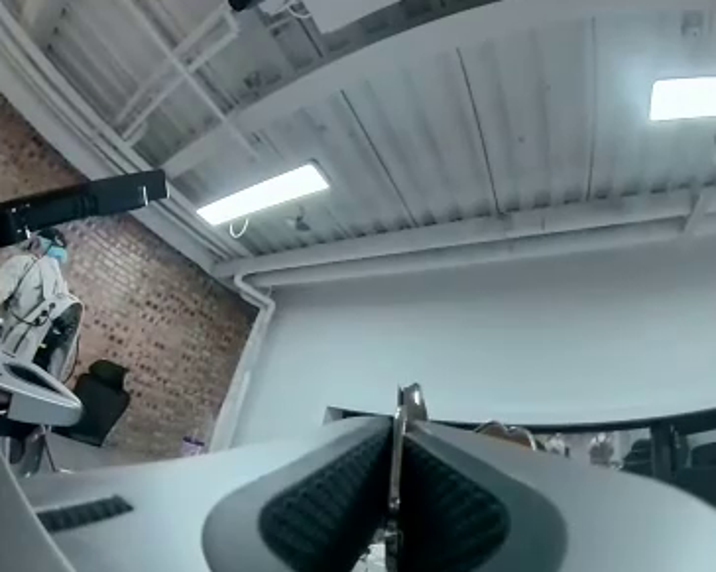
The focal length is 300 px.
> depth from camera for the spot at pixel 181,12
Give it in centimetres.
121.3 cm
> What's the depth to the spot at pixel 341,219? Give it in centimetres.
265.1 cm
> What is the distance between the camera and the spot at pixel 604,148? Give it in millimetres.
1395 mm
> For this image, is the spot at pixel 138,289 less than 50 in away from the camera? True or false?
false
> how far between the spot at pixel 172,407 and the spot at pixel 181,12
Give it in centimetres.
296.7 cm
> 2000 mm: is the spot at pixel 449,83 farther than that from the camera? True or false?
false
